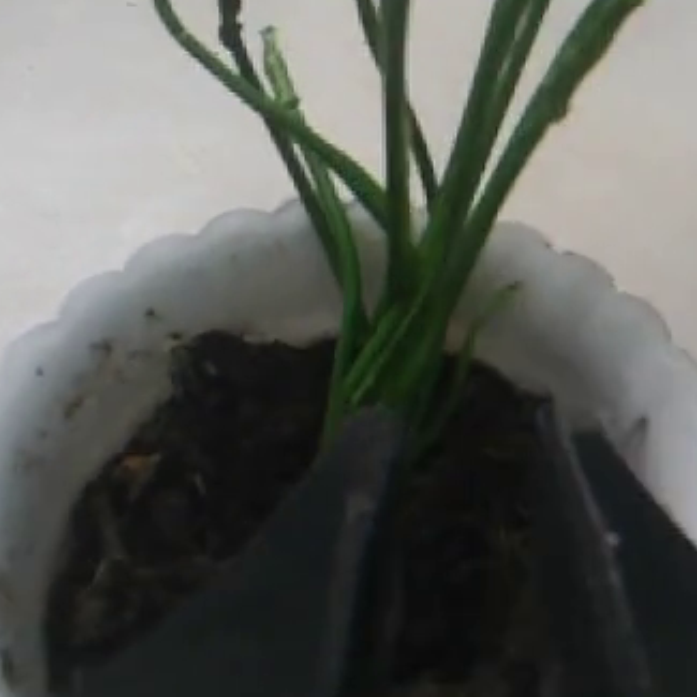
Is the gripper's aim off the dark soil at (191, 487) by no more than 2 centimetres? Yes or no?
No.
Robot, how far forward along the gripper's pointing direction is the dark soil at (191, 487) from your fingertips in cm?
4.8 centimetres.
